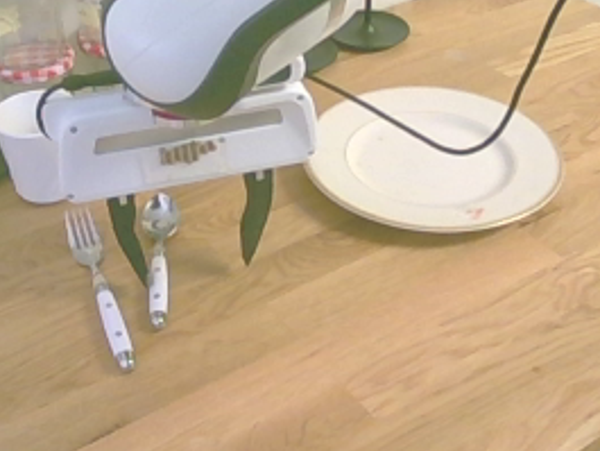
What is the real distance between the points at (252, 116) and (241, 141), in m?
0.02
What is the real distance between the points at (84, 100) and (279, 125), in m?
0.14
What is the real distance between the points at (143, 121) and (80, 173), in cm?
6.1
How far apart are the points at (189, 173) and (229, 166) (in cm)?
3.2
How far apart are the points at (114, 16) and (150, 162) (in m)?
0.20
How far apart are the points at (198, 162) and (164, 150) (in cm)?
2.8
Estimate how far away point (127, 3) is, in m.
0.46
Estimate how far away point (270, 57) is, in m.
0.49
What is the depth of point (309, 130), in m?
0.68
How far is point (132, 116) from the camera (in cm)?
63.7
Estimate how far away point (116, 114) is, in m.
0.63
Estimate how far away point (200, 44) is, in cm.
45.3
